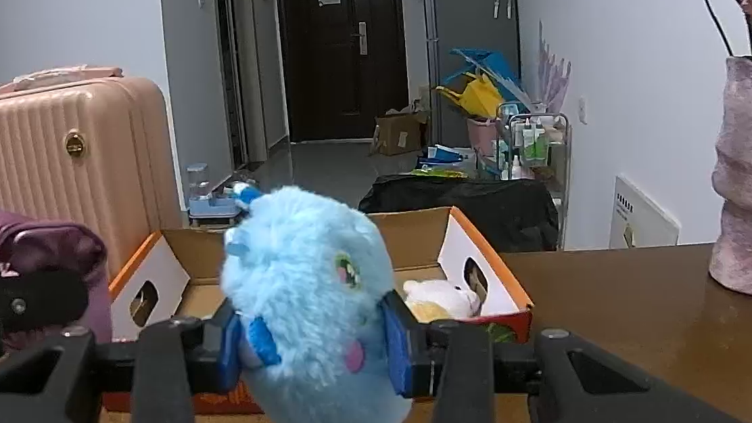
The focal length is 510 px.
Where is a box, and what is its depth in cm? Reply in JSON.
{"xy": [432, 243], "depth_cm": 54.2}
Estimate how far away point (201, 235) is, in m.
0.54
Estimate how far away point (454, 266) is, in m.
0.50
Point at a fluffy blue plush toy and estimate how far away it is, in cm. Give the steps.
Position in the image: (308, 271)
Endpoints: (242, 323), (377, 305)
Apparent span = sqrt((377 - 242)^2 + (323 - 305)^2) = 136 px
Physical span: about 3.3 cm
Depth = focal length * physical span / apparent span = 510 * 3.3 / 136 = 12.4 cm
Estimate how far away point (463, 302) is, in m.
0.38
